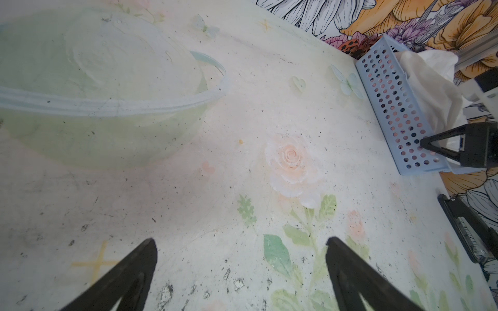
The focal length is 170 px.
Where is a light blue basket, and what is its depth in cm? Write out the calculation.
Location: (405, 126)
Endpoints: (376, 42), (422, 172)
Size in pixels = sqrt((422 - 376)**2 + (172 - 42)**2) = 138 px
True size ~ 32.4 cm
Distance = focal length * true size / size in pixels = 170 * 32.4 / 138 = 39.9 cm
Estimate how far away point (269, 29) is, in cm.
36.4
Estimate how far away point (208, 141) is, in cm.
21.7
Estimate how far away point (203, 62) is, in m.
0.257
